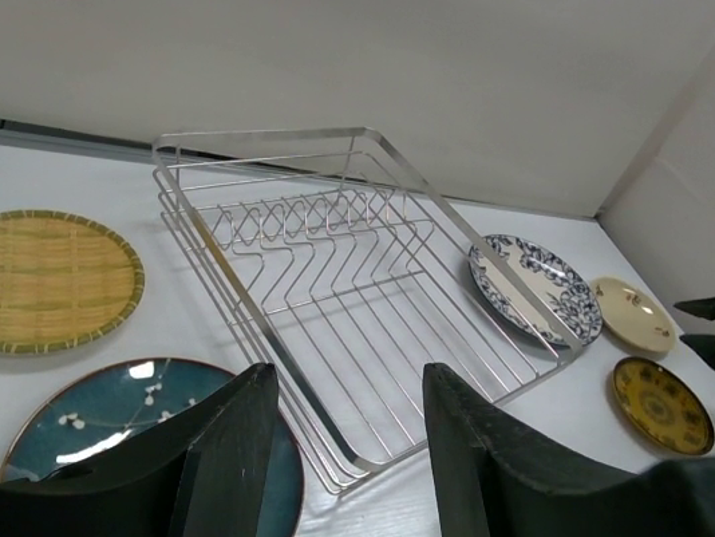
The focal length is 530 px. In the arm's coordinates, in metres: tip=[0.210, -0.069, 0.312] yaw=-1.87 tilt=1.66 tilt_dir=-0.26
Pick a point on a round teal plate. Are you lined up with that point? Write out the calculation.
Round teal plate: pixel (118, 401)
Spot straight below the gripper: below the image
Error right in the image ≈ -0.108 m
Error up in the image ≈ 0.158 m
Image right, in the arm's axes = (cos(yaw), sin(yaw)) = (cos(-1.87), sin(-1.87)) = (-0.295, -0.956)
Image up, in the arm's axes = (-sin(yaw), cos(yaw)) = (0.956, -0.295)
Move = error right × image right + error up × image up = -0.108 × (-0.295, -0.956) + 0.158 × (0.956, -0.295) = (0.183, 0.057) m
Goal = tip + move = (0.210, -0.069) + (0.183, 0.057) = (0.393, -0.012) m
Distance to move = √(0.183² + 0.057²) = 0.192 m
Lined up (within 0.02 m)? 0.192 ≥ 0.02, so no
